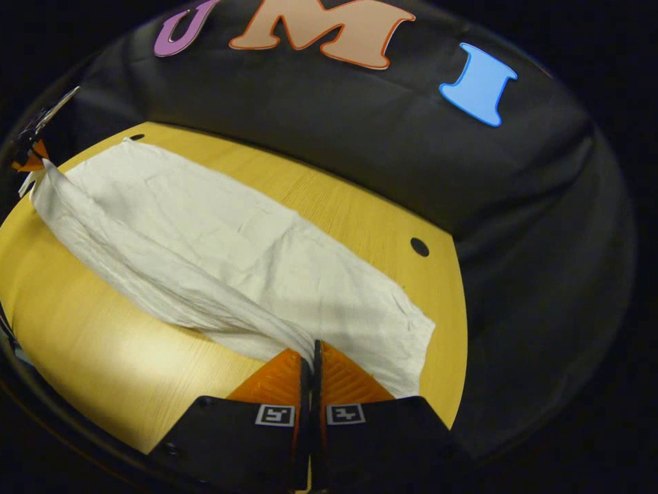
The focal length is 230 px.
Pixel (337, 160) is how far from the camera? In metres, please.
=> 0.491
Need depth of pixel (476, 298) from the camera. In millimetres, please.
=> 643
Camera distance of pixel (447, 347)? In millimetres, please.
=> 322
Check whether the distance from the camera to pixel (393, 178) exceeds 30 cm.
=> yes
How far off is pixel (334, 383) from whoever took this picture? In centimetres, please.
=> 9.5
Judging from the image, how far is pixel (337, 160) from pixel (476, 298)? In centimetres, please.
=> 69.6
